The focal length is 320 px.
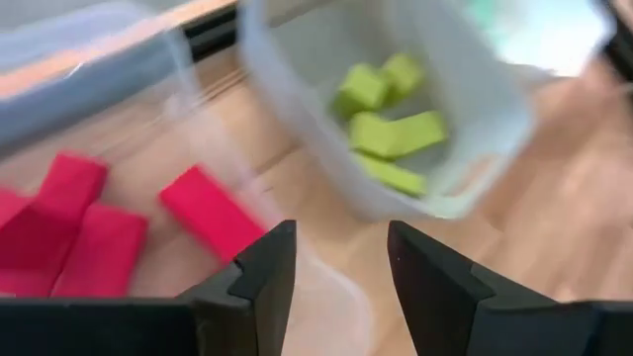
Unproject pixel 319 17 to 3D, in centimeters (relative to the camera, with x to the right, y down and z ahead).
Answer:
(0.1, -14.5, 28.3)

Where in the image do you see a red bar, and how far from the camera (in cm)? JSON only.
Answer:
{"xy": [207, 210], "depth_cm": 18.2}

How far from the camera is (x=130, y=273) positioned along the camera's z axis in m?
0.173

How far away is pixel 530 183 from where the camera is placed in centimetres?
34.0

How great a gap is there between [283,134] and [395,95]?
100mm

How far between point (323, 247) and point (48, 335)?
209mm

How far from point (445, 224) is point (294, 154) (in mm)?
149

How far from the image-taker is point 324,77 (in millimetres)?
271

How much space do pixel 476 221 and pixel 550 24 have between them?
24.3 centimetres

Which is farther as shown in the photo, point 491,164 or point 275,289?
point 491,164

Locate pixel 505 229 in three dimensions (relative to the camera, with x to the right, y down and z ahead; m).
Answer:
(0.183, 0.048, 0.311)

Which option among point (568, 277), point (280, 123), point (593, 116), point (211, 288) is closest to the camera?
point (211, 288)

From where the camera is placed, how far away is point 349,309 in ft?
0.768

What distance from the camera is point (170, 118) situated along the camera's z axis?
21.9cm

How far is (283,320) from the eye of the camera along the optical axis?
8.1cm

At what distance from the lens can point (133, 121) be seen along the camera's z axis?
209mm

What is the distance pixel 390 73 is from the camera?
26.0cm
